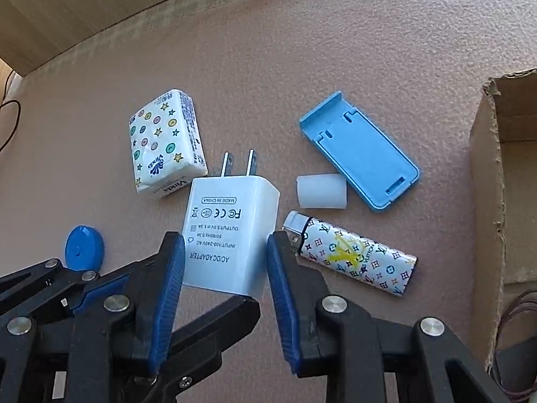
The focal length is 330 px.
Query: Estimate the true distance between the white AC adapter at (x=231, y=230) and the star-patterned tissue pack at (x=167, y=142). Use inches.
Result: about 5.1in
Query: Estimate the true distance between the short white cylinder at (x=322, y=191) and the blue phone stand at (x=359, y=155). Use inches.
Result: about 1.2in
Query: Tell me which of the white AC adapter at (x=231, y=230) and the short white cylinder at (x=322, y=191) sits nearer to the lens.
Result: the white AC adapter
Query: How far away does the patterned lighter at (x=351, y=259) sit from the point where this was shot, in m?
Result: about 0.161m
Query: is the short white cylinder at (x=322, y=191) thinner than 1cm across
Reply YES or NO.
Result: NO
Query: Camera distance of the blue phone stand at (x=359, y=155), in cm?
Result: about 18.2cm
